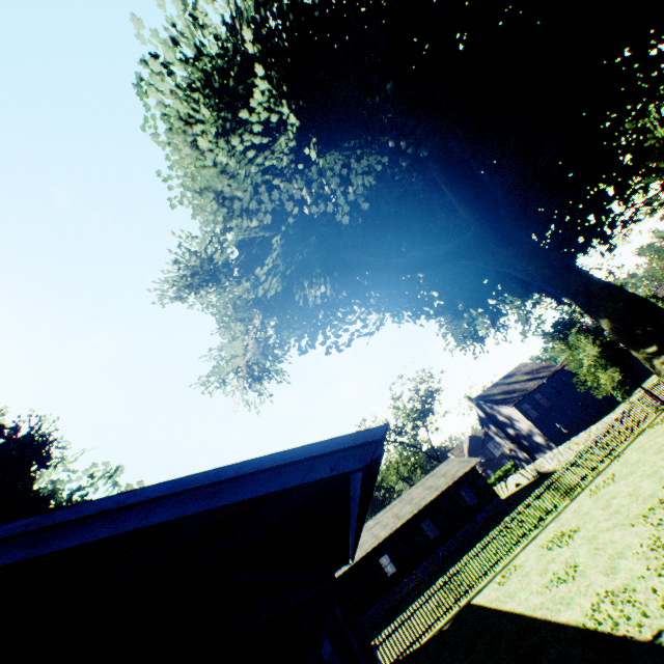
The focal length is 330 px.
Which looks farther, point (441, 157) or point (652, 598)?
point (441, 157)

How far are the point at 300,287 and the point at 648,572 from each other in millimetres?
14914

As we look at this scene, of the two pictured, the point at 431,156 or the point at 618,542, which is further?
the point at 431,156

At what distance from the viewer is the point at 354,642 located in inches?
313

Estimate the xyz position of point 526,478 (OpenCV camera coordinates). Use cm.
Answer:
(2336, 1763, 3988)

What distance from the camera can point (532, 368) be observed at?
48875 millimetres

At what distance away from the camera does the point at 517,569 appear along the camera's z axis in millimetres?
14961

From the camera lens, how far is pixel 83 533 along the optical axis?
2008mm

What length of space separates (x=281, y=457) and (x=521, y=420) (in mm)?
48705

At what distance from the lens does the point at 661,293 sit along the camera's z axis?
189 feet

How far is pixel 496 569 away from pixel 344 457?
20.7m

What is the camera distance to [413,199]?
23.2 m

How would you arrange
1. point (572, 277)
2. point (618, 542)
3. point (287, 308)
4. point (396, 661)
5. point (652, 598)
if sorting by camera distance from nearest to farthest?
point (652, 598) → point (618, 542) → point (396, 661) → point (572, 277) → point (287, 308)

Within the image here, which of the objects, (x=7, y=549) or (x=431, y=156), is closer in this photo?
(x=7, y=549)

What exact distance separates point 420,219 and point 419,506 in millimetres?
25747

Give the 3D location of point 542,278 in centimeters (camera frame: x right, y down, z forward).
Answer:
(1203, -306, 1902)

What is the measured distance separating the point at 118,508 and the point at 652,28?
74.1 feet

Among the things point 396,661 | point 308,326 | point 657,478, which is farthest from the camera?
point 308,326

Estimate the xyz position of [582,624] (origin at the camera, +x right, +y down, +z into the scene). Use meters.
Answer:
(6.14, 7.15, 8.13)

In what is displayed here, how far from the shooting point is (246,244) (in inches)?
772

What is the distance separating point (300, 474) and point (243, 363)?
22.1 m

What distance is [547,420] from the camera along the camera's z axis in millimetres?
41625

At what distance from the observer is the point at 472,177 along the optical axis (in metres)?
16.1
